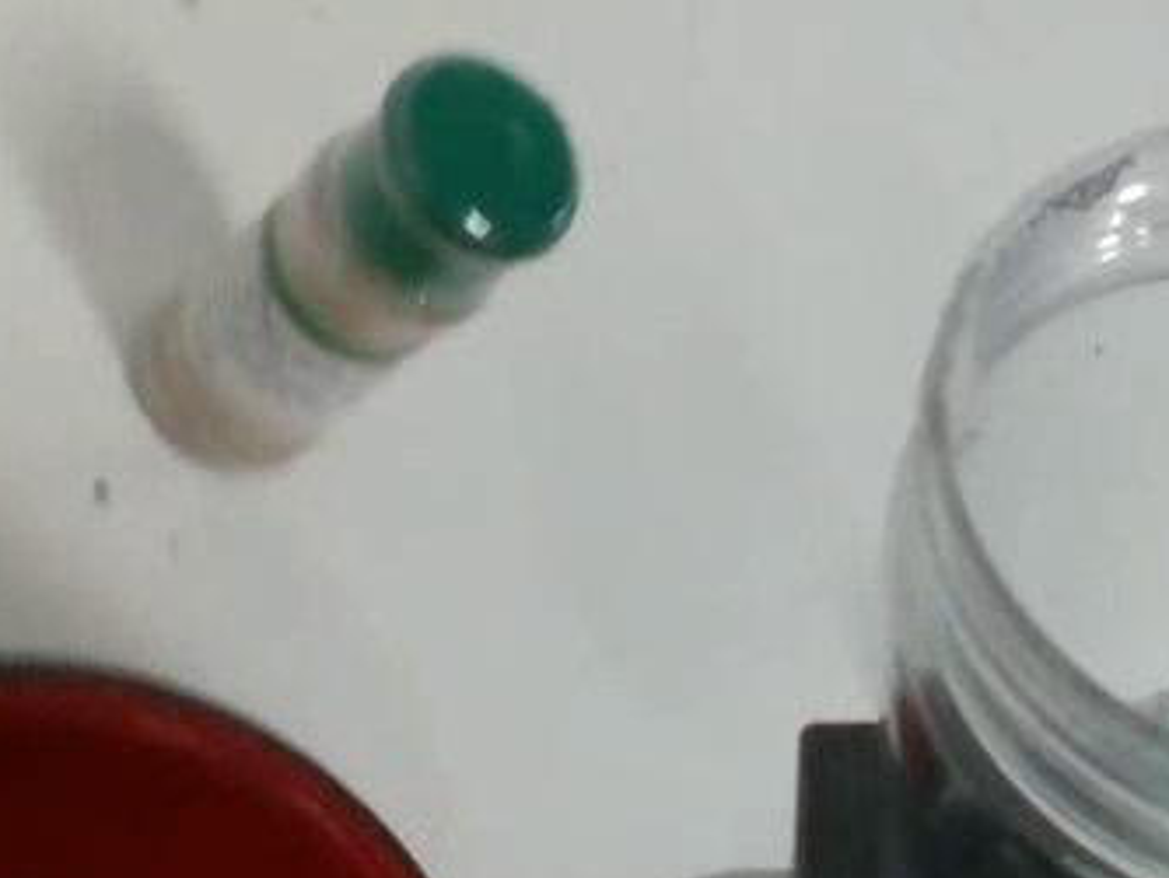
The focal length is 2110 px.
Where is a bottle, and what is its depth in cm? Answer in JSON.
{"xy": [365, 253], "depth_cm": 35.5}
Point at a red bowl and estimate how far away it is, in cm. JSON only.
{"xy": [120, 799], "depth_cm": 34.2}
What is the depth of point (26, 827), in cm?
34.5
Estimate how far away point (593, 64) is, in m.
0.510
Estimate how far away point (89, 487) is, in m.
0.398
